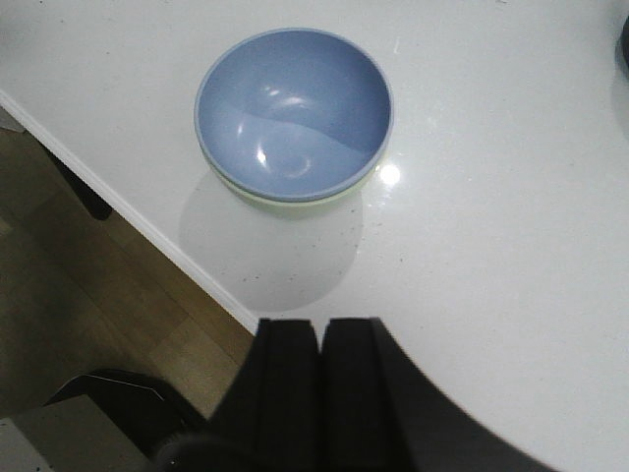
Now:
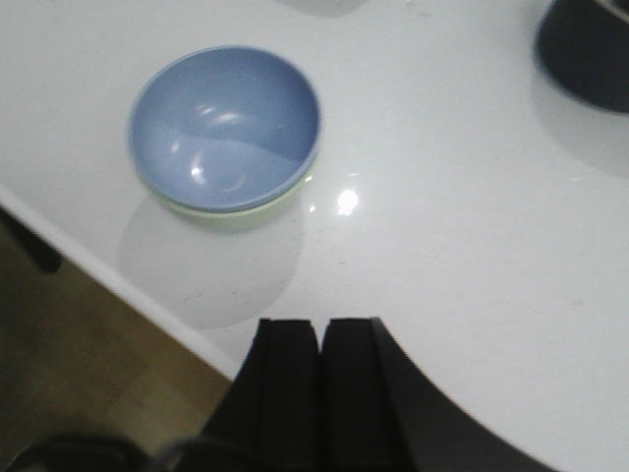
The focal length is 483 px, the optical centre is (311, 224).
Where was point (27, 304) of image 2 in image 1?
[79, 245]
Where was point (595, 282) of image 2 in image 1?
out of view
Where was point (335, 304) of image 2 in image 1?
[387, 300]
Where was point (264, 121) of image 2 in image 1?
[332, 107]
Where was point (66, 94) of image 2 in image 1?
[136, 62]
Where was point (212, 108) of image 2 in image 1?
[280, 90]
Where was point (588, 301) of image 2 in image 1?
out of view
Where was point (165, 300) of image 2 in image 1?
[223, 279]
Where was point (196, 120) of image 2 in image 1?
[263, 101]
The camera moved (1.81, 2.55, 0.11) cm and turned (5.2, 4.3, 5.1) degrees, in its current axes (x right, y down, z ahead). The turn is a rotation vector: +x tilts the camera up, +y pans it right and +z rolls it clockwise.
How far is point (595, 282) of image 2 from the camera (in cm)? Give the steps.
Same point in image 1: out of view, so can't triangulate
Estimated depth ≈ 36.6 cm
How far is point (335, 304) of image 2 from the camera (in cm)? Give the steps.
Same point in image 1: (387, 300)
Lens distortion: small
Without the rotation = (387, 300) rotated by (-5.2, -4.3, -5.1) degrees = (360, 339)
Parallax in y = 339 − 304 = 35 px
Pixels from centre = 339 − 224 = 115 px
Depth = (focal length × move down − pixels from centre × move ahead) ÷ parallax = (483 × 2.55 − 115 × 0.11) ÷ 35 = (1231.65 − 12.65) ÷ 35 = 1219 ÷ 35 = 34.8 cm
